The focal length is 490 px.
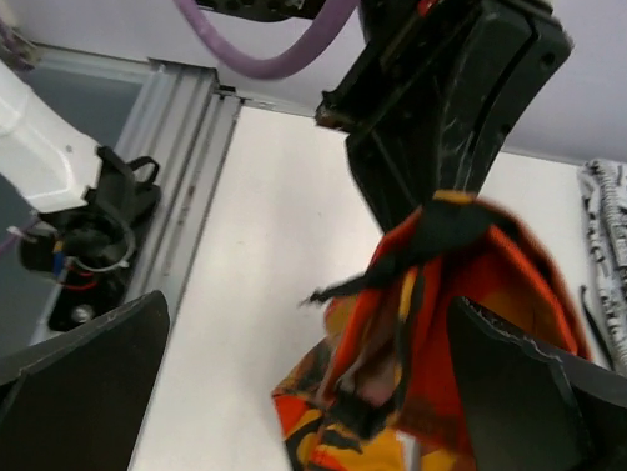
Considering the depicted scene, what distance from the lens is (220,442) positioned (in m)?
0.473

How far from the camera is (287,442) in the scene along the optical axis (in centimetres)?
47.1

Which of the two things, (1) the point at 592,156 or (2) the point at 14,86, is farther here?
(1) the point at 592,156

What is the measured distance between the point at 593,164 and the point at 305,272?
42.1 cm

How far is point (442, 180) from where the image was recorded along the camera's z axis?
0.679 feet

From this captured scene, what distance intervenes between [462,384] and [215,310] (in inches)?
17.22

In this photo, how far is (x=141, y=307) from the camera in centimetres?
13.3

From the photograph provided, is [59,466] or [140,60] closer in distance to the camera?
[59,466]

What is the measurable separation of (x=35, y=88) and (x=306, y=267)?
461 millimetres

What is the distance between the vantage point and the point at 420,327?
15.5cm

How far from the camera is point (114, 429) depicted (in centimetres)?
11.4

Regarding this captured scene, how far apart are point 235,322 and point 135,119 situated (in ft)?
1.074

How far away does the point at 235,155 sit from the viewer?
653 millimetres

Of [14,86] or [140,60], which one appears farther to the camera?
[140,60]

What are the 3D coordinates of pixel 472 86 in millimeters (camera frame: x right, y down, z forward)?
(64, -59, 195)

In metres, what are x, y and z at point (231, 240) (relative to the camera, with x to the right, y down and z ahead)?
(-0.097, 0.006, 0.588)

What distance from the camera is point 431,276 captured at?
154mm
